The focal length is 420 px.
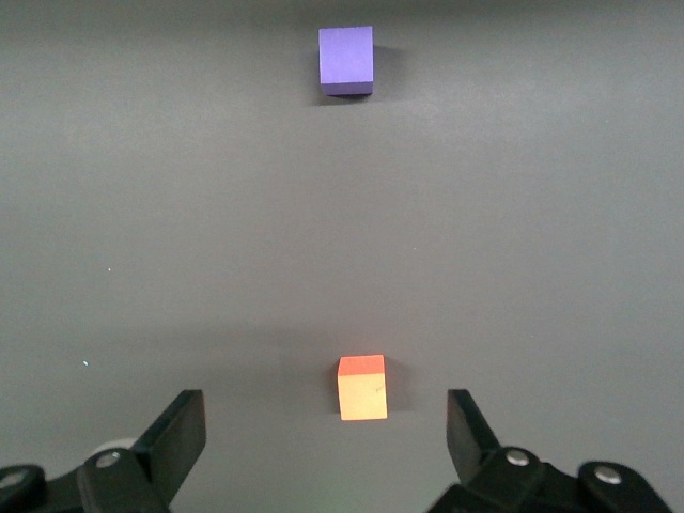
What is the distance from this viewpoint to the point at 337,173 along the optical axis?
548mm

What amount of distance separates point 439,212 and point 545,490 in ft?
1.548

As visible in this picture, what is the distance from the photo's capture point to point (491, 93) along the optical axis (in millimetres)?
521

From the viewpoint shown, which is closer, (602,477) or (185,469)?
(602,477)

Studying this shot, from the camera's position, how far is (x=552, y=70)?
51.3 centimetres

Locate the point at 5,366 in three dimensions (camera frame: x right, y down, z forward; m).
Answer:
(-0.513, 0.163, 0.620)

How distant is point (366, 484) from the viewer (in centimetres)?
61.6

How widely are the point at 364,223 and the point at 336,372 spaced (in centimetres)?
21.6

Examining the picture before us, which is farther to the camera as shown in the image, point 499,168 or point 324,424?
point 324,424

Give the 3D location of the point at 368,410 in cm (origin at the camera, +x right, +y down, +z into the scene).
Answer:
(3.0, 19.7, 53.2)

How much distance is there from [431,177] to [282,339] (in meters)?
0.302

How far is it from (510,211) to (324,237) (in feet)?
0.815

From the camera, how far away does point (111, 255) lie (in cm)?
58.4

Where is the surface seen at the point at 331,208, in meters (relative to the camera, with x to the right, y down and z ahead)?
(-0.017, -0.066, 0.556)

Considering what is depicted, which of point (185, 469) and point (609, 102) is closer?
point (185, 469)

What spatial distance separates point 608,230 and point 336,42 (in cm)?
41.9

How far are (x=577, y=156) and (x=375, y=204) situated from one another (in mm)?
266

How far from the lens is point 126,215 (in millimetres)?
573

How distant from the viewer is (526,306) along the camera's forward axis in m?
0.561

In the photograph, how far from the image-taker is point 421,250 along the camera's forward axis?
557mm

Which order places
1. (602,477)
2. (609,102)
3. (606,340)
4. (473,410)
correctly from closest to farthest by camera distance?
(602,477), (473,410), (609,102), (606,340)

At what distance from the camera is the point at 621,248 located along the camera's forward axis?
0.541 meters

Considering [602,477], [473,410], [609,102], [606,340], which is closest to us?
[602,477]
